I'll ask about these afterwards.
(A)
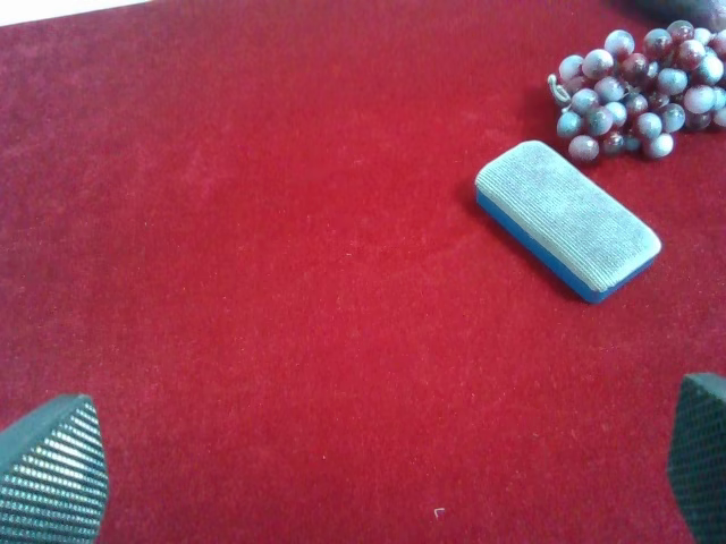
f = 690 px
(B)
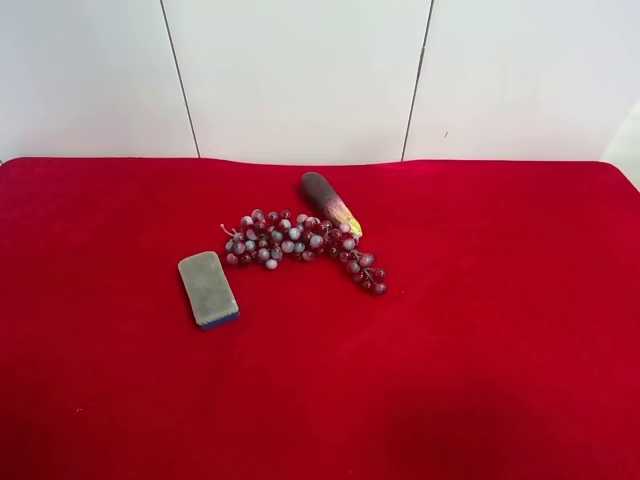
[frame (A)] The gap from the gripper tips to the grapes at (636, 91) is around 407 mm.
